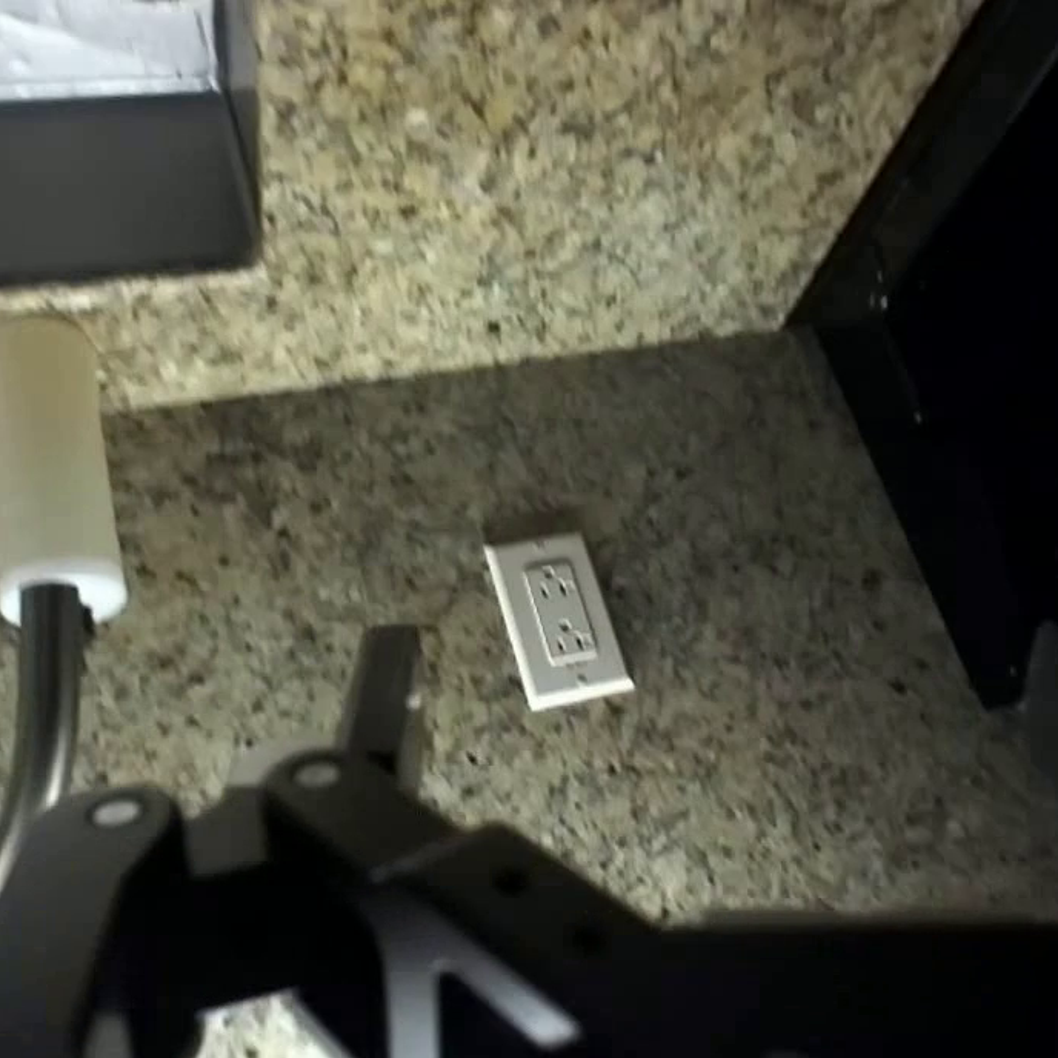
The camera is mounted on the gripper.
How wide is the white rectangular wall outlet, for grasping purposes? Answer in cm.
Roughly 6.7 centimeters.
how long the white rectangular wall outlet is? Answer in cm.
11.4 centimeters, roughly.
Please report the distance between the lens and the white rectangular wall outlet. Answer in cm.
Depth: 73.4 centimeters.
